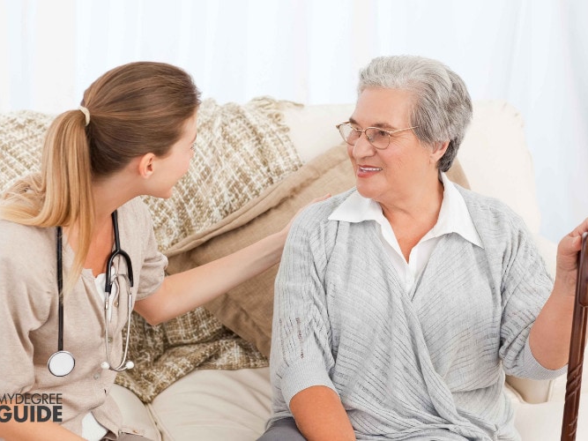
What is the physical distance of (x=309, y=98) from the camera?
3277mm

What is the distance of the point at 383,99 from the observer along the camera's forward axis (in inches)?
67.2

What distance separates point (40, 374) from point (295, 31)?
6.69 feet

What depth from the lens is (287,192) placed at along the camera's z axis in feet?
7.22

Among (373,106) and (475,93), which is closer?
(373,106)

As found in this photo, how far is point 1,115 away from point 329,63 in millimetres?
1396

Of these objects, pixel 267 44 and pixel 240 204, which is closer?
pixel 240 204

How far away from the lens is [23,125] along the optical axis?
230 cm

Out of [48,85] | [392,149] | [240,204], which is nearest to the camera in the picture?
[392,149]

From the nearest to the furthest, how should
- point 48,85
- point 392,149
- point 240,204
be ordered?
point 392,149, point 240,204, point 48,85

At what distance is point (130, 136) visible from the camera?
4.77 ft

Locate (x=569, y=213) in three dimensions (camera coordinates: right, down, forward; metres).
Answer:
(1.25, -0.03, 3.68)

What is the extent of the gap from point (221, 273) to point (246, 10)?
1533 millimetres

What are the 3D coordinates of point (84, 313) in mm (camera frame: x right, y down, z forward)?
(-395, 175, 1511)

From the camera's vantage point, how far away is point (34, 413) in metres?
1.45

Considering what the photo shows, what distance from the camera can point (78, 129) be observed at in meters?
1.42

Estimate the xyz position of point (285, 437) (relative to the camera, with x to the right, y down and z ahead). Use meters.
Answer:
(-0.02, 0.44, 1.63)

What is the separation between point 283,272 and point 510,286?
491 mm

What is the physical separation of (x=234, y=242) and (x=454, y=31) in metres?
1.68

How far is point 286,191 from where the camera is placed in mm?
2201

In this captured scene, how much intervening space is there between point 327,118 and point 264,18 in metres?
0.90

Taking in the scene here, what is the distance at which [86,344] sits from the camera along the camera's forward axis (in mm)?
1538
